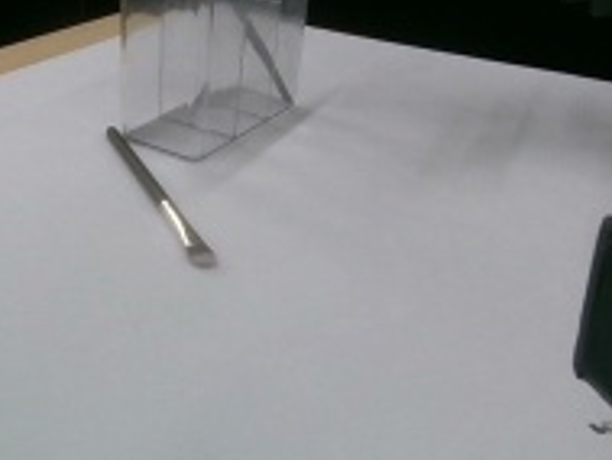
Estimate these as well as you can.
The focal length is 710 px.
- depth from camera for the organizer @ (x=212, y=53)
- 37.8 cm
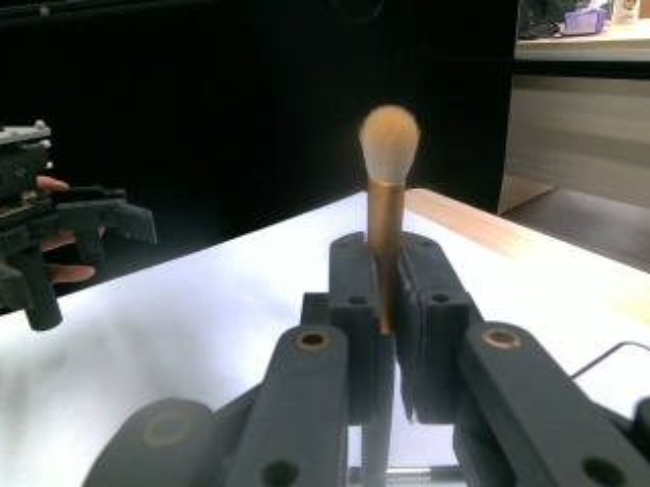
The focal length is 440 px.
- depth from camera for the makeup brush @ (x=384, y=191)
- 9.0 cm
